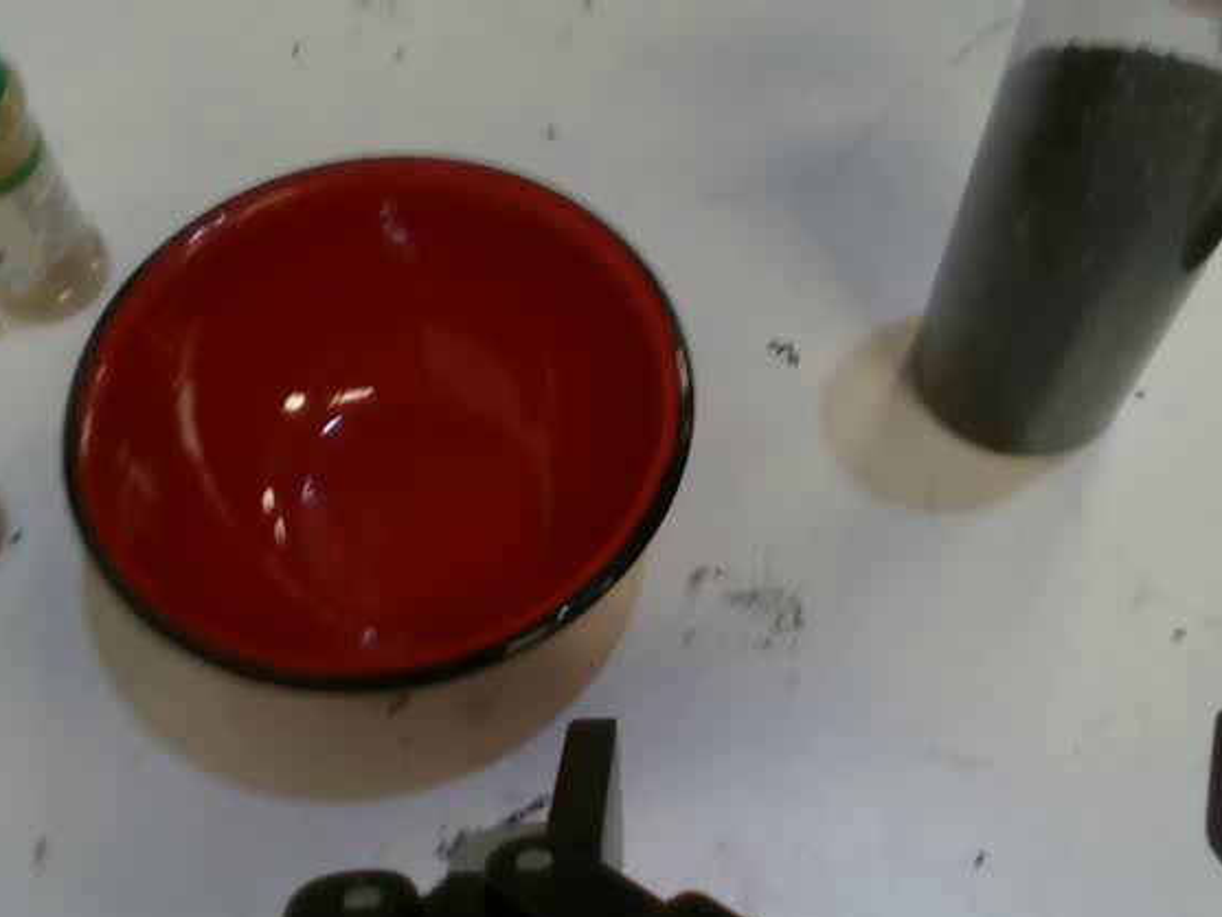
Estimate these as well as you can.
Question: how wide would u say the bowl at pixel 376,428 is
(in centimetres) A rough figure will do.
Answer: Close to 15 centimetres.

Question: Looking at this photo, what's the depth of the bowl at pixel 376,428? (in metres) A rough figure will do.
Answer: 0.39 metres from the camera.

